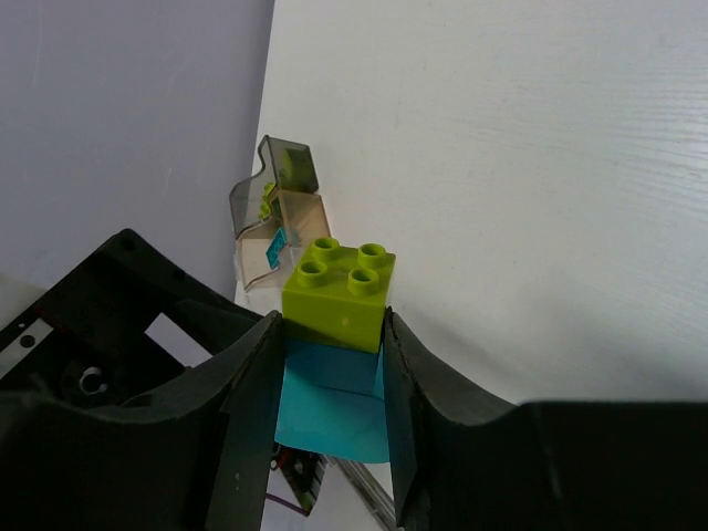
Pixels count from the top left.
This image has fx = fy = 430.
Input: Depth estimate for the lime green brick located at x=337, y=290, please. Measure in cm. Round it.
Output: 13 cm
Input: How far does the camera sit from the surface at x=628, y=381? Measure in cm. Round it.
Output: 28 cm
Input: Looking at this photo, what's the depth of the surface at x=676, y=242? Measure in cm. Round it.
Output: 25 cm
Input: Which would the camera see as farther away: the surface at x=62, y=27 or the surface at x=252, y=31?
Output: the surface at x=252, y=31
